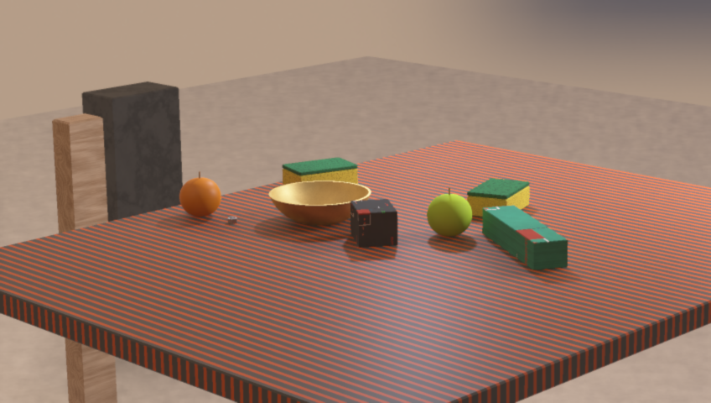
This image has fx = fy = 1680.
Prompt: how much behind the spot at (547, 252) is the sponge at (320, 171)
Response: 0.43 m

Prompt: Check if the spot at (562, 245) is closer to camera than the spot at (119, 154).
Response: Yes

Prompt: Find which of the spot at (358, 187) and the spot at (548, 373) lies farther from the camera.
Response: The spot at (358, 187)

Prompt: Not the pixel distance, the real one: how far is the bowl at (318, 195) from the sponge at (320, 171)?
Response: 0.12 m

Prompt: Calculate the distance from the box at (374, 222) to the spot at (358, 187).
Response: 0.19 m

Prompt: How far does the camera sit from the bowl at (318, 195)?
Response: 2.46 m

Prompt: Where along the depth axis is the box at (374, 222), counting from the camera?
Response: 2.26 m

